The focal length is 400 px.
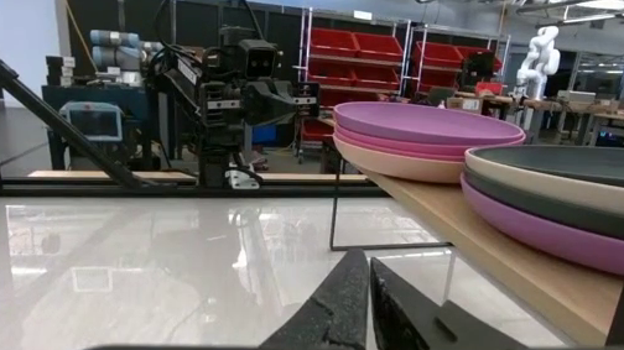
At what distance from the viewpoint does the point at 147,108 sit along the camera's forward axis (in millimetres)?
2552

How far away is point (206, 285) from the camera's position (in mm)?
439

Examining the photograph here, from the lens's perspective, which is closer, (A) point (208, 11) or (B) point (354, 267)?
(B) point (354, 267)

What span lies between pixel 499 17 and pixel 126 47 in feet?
14.06

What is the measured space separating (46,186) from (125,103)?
2038 millimetres

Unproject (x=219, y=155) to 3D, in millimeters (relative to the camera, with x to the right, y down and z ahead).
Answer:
(-164, -34, 720)

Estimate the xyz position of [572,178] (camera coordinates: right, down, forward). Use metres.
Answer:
(0.122, 0.002, 0.183)

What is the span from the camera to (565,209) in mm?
183

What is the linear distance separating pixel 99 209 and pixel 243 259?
274 millimetres

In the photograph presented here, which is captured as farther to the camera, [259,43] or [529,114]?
[529,114]

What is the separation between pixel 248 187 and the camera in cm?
72.5

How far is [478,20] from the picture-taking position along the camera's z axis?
4875 millimetres

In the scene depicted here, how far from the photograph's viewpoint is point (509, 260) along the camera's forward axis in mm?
207

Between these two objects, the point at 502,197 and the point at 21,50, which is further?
the point at 21,50

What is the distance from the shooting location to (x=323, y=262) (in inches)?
19.89

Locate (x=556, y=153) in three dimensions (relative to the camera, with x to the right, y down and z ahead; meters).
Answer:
(0.190, -0.016, 0.305)

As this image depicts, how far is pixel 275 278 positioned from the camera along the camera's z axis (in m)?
0.46

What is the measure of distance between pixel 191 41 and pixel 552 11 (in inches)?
169.99

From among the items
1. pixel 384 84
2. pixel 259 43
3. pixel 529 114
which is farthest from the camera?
pixel 384 84

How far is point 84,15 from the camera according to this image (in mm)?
3619

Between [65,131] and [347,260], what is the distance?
669 mm

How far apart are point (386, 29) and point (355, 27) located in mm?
333

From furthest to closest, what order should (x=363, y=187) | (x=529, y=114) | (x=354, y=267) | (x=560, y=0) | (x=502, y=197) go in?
(x=560, y=0) → (x=529, y=114) → (x=363, y=187) → (x=502, y=197) → (x=354, y=267)
